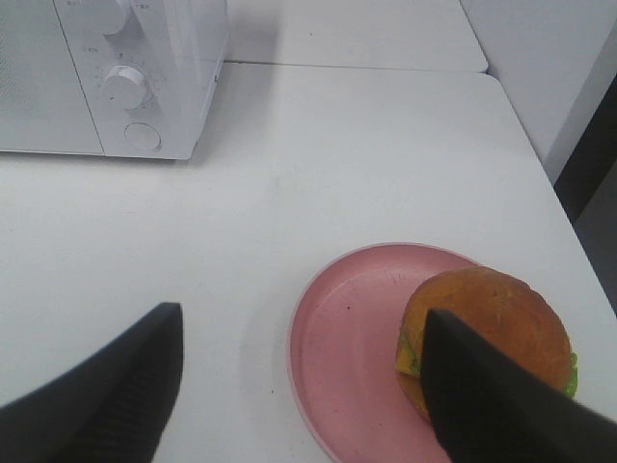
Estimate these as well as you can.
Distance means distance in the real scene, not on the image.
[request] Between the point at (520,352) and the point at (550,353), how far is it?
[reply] roughly 0.019 m
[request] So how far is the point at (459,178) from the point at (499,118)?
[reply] roughly 0.139 m
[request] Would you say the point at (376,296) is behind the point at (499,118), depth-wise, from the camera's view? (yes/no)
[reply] no
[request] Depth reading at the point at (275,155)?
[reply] roughly 0.555 m
